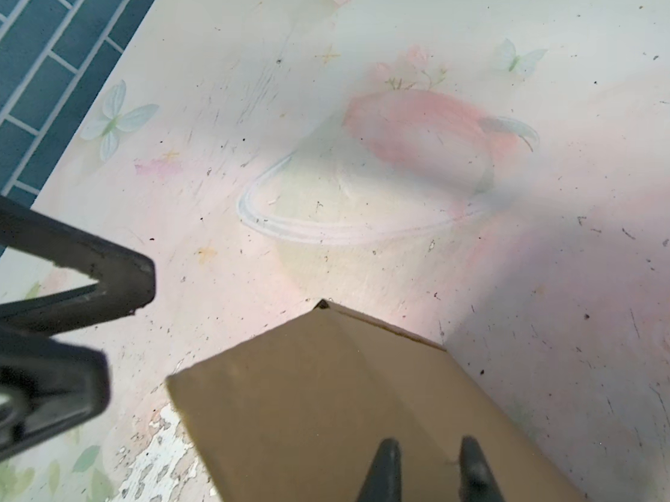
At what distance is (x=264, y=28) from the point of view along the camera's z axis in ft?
1.608

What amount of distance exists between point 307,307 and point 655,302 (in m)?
0.248

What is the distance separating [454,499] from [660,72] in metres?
0.328

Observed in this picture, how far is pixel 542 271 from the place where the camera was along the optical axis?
0.848 feet

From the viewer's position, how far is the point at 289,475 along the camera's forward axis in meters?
0.105

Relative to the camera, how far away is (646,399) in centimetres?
20.9

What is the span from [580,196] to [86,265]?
27.9 centimetres

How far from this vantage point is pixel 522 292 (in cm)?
26.1

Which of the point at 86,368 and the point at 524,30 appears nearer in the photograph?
the point at 86,368

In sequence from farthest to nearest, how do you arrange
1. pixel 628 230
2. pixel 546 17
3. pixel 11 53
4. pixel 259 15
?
pixel 11 53 > pixel 259 15 > pixel 546 17 > pixel 628 230

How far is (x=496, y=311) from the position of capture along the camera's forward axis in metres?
0.266

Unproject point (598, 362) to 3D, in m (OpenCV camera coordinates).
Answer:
(0.163, 0.065, 0.227)

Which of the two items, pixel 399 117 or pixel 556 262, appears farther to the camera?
pixel 399 117

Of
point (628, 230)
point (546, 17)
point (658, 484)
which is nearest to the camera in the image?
point (658, 484)

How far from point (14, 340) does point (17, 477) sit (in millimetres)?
419

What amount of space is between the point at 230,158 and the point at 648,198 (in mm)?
379

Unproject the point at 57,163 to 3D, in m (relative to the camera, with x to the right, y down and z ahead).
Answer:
(-0.363, -0.114, 0.634)

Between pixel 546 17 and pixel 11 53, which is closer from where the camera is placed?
pixel 546 17

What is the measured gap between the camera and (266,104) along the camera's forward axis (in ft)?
1.454

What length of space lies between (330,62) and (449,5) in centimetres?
13.2

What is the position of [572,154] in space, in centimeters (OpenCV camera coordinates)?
(17.9, -6.7, 27.3)

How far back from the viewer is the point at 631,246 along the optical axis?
23.6 cm

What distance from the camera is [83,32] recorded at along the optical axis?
0.617 m
